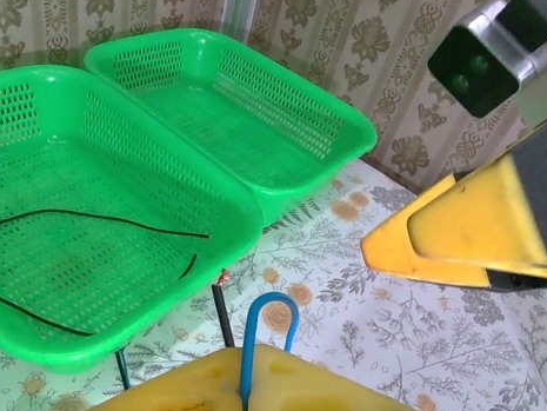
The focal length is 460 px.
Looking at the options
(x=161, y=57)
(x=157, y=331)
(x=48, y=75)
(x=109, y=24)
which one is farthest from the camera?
(x=161, y=57)

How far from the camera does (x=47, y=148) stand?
1.885 feet

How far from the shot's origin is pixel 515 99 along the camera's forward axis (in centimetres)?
22.8

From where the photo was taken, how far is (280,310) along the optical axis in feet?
1.613

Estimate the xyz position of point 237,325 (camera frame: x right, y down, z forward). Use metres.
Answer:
(-0.038, 0.121, 0.464)

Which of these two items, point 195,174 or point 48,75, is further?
point 48,75

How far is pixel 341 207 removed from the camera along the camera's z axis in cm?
65.1

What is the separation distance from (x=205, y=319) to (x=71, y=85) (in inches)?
13.39

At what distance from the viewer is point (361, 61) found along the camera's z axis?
29.72 inches

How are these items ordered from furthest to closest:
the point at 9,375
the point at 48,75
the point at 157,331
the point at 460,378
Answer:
the point at 48,75 → the point at 460,378 → the point at 157,331 → the point at 9,375

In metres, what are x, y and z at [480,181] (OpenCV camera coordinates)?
(0.065, -0.007, 0.149)

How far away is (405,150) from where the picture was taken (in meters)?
0.771

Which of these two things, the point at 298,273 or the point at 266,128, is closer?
the point at 298,273

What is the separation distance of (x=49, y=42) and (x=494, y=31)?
582mm

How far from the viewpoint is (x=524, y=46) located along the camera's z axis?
202 mm

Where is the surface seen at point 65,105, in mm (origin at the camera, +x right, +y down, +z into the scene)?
(-269, -129, 570)

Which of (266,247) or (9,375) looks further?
(266,247)

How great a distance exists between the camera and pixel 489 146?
68.8 centimetres

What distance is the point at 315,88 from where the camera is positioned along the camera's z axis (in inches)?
26.68

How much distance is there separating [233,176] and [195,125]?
0.253m

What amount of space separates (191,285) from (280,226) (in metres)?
0.242

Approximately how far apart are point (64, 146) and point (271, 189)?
0.298 meters

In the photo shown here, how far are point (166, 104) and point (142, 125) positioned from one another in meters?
0.217
